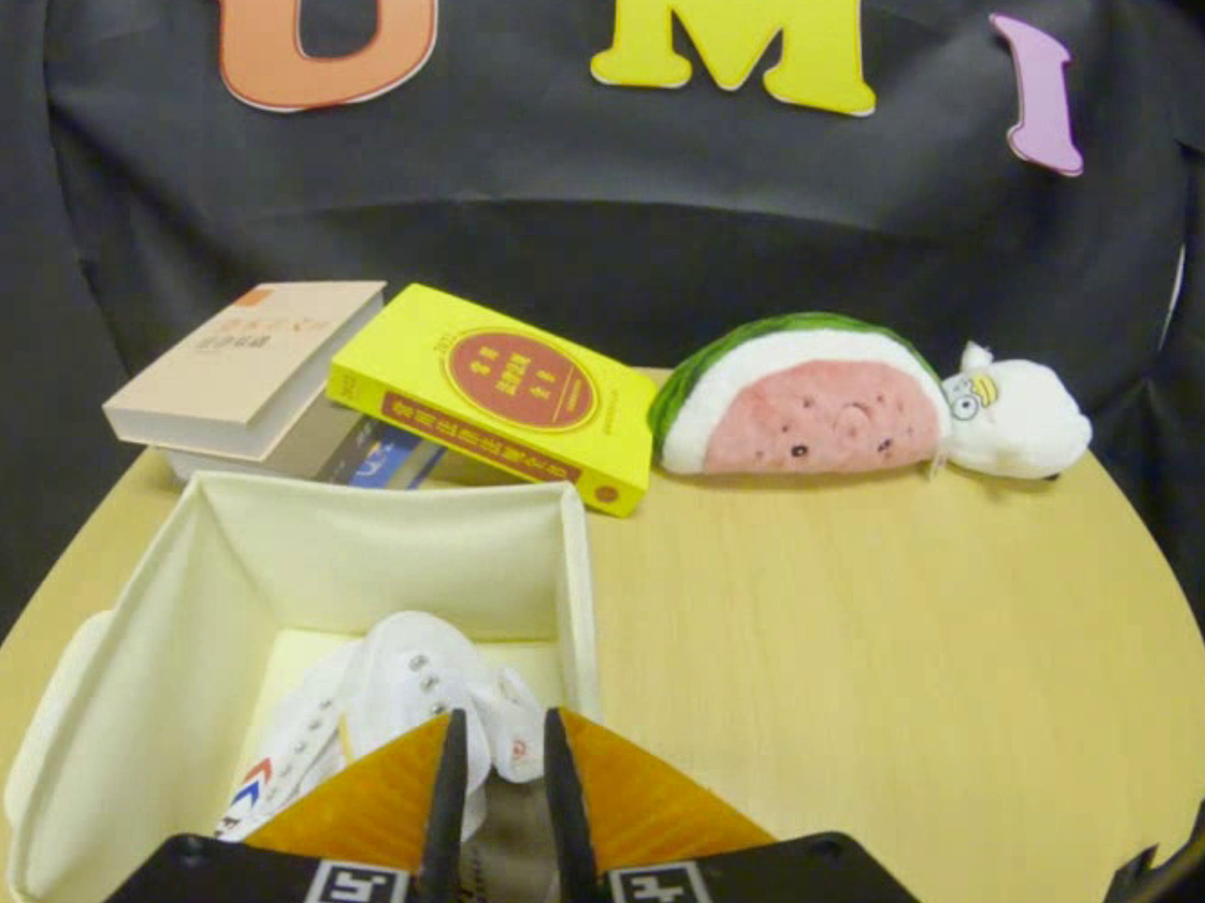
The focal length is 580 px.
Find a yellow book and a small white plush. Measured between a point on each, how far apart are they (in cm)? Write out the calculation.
Yellow book: at (445, 367), depth ≈ 46.3 cm
Small white plush: at (983, 445), depth ≈ 45.4 cm
Offset in the image plane ≈ 53.5 cm
Depth offset = 46.3 - 45.4 = 0.9 cm
Total distance = √(offset in the image plane² + depth offset²) = √(53.5² + 0.9²) = 53.5 cm
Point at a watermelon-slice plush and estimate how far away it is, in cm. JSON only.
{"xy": [806, 394], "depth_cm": 43.1}
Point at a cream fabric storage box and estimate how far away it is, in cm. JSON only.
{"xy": [284, 562], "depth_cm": 27.8}
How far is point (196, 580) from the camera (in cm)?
24.2
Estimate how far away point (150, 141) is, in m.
0.541
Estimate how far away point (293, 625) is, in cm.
32.2
